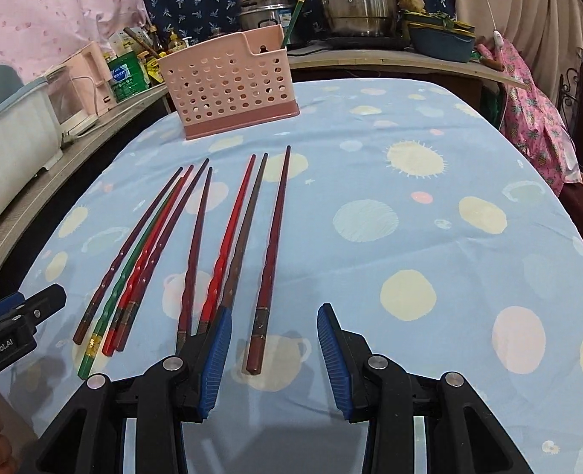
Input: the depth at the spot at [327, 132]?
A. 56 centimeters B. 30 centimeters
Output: B
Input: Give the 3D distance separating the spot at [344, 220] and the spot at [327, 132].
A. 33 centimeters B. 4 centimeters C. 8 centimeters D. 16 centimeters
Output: D
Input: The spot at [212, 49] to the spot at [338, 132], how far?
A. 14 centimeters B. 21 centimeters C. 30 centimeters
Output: B
